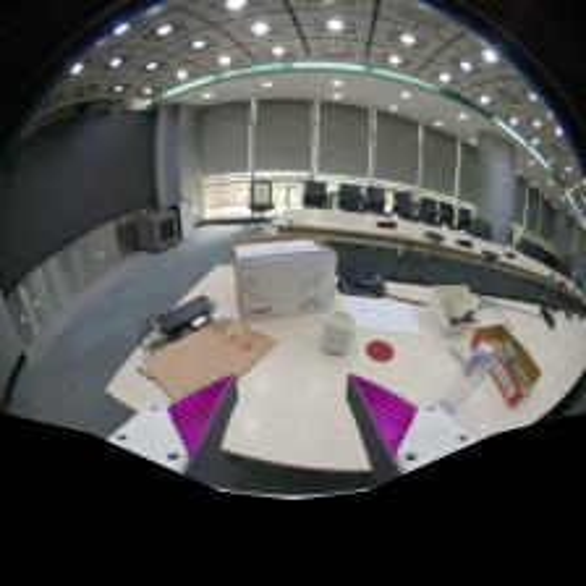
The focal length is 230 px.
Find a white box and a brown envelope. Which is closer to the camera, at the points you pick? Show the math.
White box: at (283, 275), depth ≈ 68.5 cm
Brown envelope: at (205, 357), depth ≈ 59.4 cm
Depths: 59.4 < 68.5
Answer: brown envelope
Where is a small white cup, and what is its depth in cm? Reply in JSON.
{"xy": [338, 333], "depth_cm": 58.9}
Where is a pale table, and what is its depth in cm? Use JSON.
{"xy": [289, 393], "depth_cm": 51.1}
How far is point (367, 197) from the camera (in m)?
4.807
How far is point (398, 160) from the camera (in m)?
4.505
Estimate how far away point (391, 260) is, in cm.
309.4
